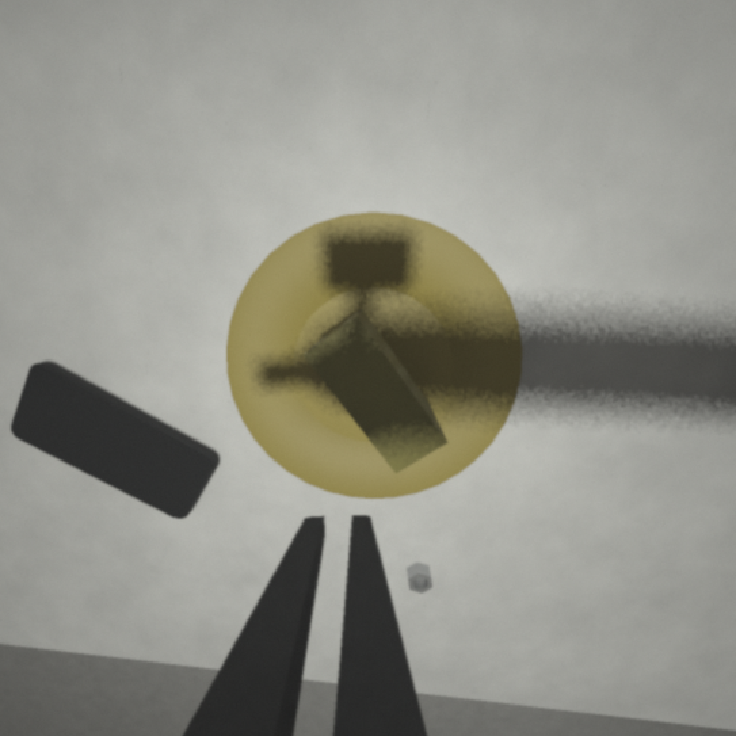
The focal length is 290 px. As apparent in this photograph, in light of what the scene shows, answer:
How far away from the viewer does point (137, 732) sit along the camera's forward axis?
59.37 inches

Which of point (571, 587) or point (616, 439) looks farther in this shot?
point (571, 587)

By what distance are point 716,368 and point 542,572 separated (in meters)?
0.201

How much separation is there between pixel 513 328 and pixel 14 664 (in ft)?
8.514

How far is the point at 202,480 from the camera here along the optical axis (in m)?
0.225

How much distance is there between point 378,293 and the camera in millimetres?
189

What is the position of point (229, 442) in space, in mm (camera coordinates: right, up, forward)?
(-107, -57, 225)

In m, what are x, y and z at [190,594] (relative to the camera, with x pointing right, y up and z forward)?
(-0.163, -0.206, 0.267)

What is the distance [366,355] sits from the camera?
146 mm

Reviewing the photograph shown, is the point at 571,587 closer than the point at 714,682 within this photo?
Yes

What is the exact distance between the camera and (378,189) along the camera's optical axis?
177 mm

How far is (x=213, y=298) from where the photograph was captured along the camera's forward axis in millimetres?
197

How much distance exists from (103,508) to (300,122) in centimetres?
32.6

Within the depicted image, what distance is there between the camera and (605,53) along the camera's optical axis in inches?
6.22

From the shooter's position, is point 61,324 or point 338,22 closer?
point 338,22

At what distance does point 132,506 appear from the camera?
0.243m

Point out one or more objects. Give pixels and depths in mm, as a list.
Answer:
- nut (419, 583): 250 mm
- phone (111, 441): 218 mm
- block (377, 392): 151 mm
- plate (414, 315): 193 mm

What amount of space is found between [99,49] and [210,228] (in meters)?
0.104
